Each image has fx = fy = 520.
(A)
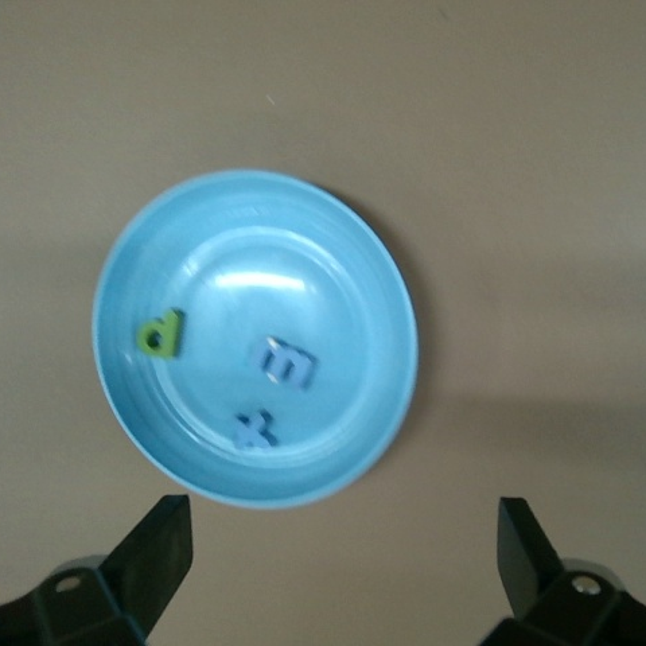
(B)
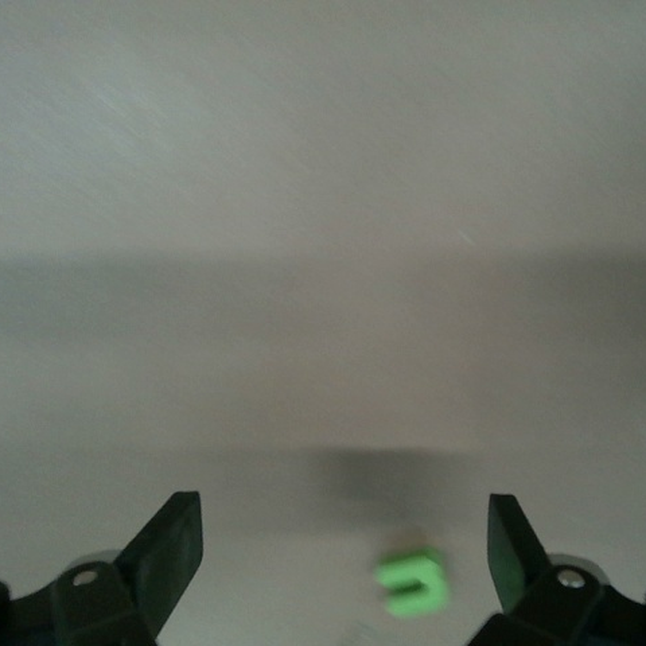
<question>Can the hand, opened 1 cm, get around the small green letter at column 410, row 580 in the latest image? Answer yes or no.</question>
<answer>No</answer>
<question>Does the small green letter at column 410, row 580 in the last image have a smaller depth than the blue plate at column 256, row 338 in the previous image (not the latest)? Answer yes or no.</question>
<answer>Yes</answer>
